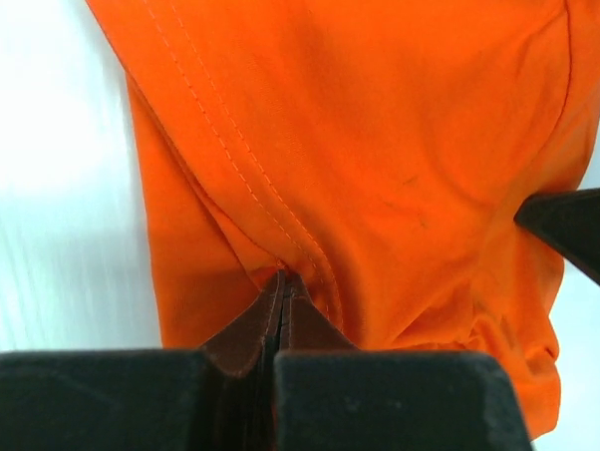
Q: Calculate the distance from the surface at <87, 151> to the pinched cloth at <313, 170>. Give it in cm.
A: 7.2 cm
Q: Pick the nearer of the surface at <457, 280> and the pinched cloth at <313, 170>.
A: The pinched cloth at <313, 170>
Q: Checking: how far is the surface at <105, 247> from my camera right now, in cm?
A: 12.2 cm
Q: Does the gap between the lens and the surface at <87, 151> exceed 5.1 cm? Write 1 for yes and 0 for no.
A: 1
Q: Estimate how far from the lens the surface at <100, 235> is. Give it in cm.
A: 12.1 cm
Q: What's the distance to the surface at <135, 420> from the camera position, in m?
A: 0.030 m
